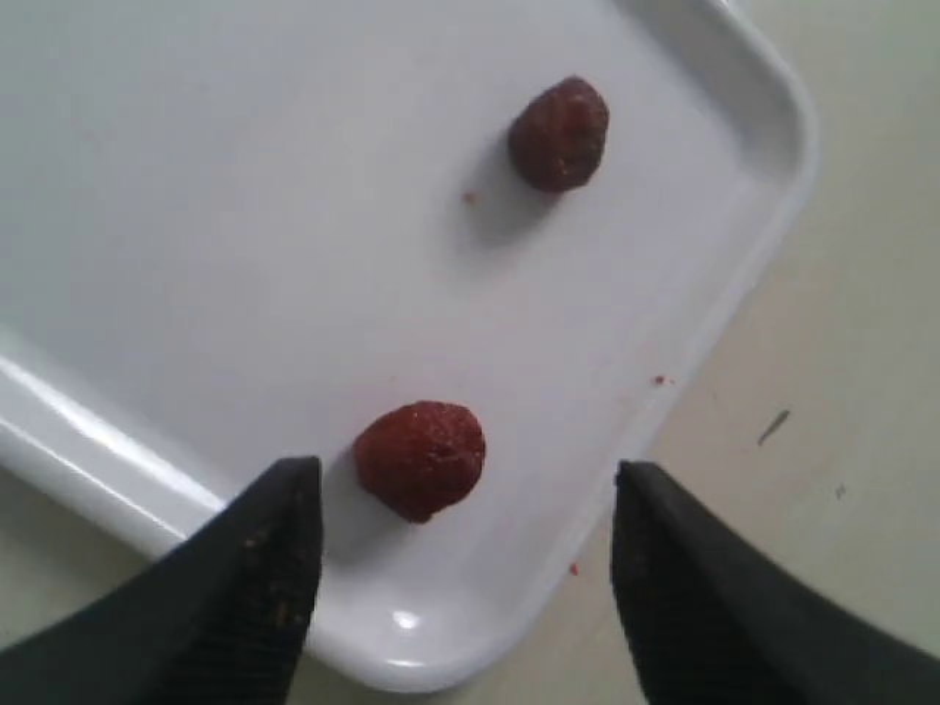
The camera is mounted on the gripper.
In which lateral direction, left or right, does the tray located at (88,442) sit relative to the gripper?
Easy: left.
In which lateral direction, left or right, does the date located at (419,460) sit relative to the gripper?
Easy: left.
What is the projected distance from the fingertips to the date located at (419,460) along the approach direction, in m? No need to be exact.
The date located at (419,460) is 0.03 m ahead.
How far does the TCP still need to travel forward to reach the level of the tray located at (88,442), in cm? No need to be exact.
About 3 cm, forward only.
